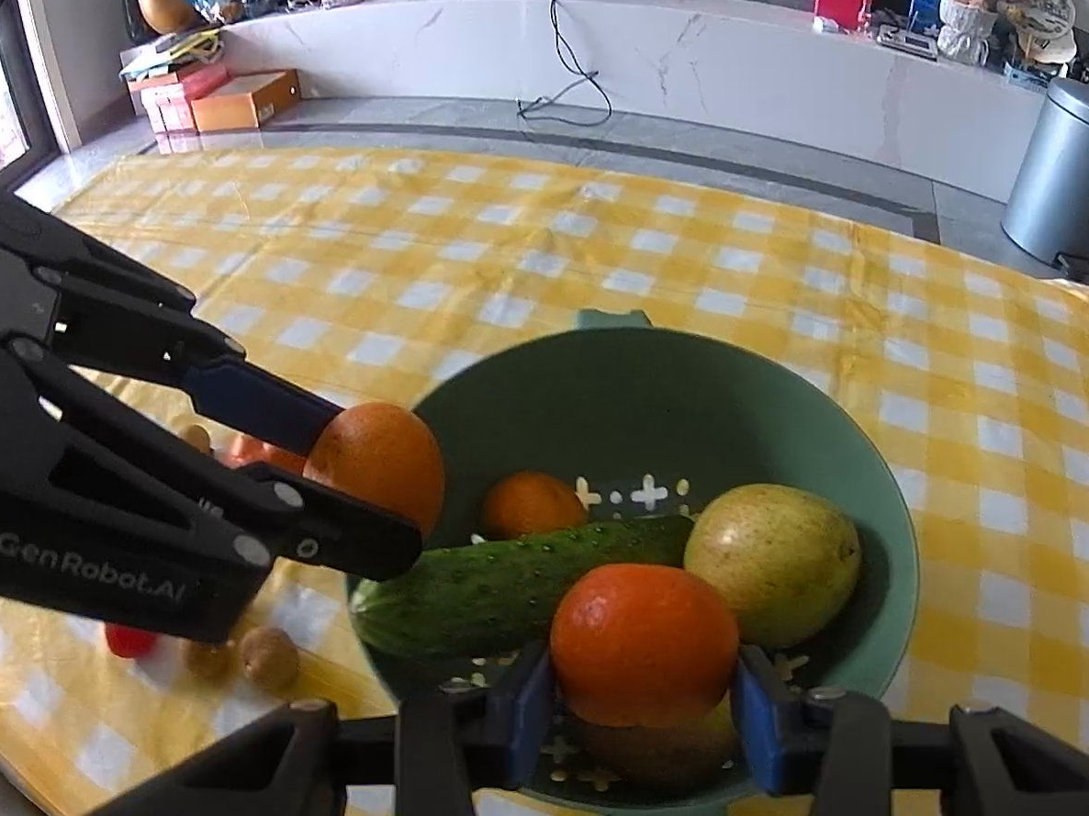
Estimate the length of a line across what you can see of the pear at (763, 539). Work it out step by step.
Physical size ≈ 6.3 cm
Endpoints: (726, 492), (830, 623)
Size in the image = sqrt((830 - 726)^2 + (623 - 492)^2) = 167 px
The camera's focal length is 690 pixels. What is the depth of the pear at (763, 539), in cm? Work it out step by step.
Distance from the camera = focal length * physical size / size in the image = 690 * 6.3 / 167 = 26.0 cm
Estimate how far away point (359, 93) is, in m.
1.677
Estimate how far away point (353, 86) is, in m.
1.665
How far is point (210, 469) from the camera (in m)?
0.107
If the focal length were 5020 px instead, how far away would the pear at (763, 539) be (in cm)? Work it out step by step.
Distance from the camera = focal length * physical size / size in the image = 5020 * 6.3 / 167 = 189.4 cm
